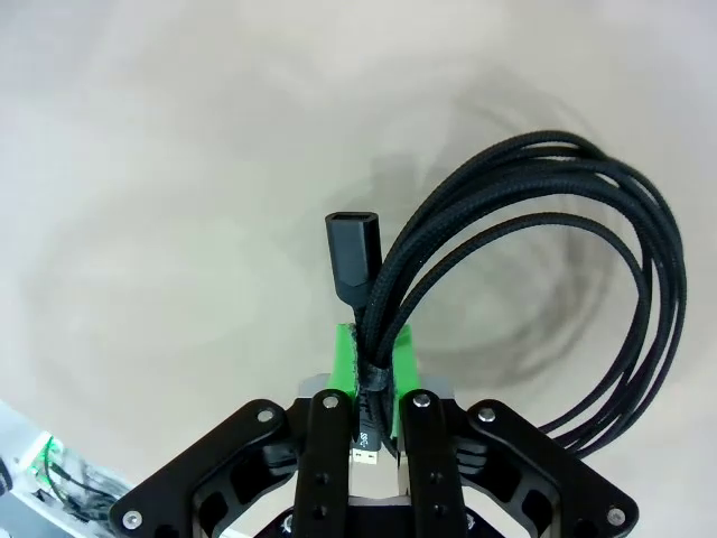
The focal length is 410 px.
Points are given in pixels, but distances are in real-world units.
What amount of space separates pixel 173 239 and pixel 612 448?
29.4cm

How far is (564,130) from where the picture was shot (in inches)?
6.18

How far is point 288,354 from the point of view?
204 millimetres

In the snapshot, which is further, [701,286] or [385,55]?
[701,286]

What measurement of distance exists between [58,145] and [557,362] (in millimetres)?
298

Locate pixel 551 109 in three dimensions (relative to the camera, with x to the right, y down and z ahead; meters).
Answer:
(0.084, -0.074, 0.155)

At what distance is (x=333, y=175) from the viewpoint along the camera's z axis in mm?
172

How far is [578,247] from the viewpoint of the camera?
0.174 metres

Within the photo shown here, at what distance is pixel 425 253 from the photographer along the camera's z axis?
0.434ft

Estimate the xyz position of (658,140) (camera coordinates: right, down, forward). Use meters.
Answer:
(0.146, -0.066, 0.153)

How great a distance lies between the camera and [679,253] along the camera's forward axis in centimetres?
12.5

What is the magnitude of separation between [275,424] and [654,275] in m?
0.191

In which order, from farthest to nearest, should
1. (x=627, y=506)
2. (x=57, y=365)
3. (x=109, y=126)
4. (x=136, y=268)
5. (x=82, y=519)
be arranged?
(x=82, y=519) > (x=57, y=365) > (x=136, y=268) > (x=109, y=126) > (x=627, y=506)

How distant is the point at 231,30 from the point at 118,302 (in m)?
0.156

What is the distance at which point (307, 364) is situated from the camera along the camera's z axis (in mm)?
205

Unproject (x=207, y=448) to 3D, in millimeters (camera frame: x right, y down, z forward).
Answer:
(-38, 43, 89)

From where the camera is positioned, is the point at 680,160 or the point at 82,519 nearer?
the point at 680,160

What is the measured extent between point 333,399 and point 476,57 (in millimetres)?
145

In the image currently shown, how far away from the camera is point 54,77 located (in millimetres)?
159

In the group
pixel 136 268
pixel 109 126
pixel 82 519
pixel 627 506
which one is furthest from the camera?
pixel 82 519

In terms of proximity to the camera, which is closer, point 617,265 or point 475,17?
point 475,17

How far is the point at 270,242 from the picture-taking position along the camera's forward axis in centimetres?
18.4

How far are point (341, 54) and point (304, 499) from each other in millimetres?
161
